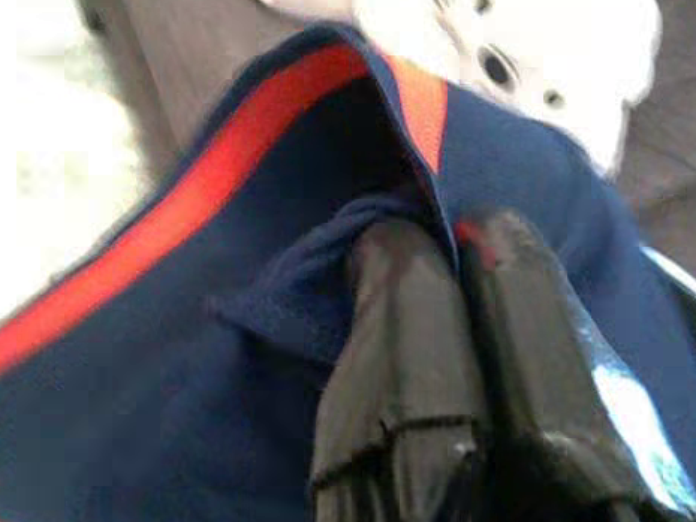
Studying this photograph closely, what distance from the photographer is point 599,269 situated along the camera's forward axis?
0.438ft

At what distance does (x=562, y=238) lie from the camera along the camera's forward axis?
128mm

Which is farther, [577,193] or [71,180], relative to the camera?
[71,180]

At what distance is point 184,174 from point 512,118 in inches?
2.75

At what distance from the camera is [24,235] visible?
0.886 metres

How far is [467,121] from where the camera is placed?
116 mm

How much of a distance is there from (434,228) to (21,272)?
90.5 cm

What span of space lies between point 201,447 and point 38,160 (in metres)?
0.984

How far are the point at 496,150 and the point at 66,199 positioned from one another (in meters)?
0.954

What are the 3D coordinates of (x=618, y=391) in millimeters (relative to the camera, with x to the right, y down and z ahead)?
(27, 13, 60)

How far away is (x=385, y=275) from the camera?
0.073 meters

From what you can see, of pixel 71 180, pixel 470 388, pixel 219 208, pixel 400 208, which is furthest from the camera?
pixel 71 180

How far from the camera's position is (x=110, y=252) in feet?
0.456

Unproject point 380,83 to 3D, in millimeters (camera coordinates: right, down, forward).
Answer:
(5, -28, 96)

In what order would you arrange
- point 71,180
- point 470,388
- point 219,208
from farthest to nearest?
point 71,180
point 219,208
point 470,388

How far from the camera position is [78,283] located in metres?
0.143

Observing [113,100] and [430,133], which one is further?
[113,100]

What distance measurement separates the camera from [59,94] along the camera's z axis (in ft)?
3.390

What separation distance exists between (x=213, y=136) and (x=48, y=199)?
921 millimetres

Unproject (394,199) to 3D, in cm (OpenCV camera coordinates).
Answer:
(0.7, -0.9, 9.3)

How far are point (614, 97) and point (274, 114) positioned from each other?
2.044 ft

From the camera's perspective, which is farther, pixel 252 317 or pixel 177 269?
pixel 177 269

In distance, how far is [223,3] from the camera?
71.9 centimetres
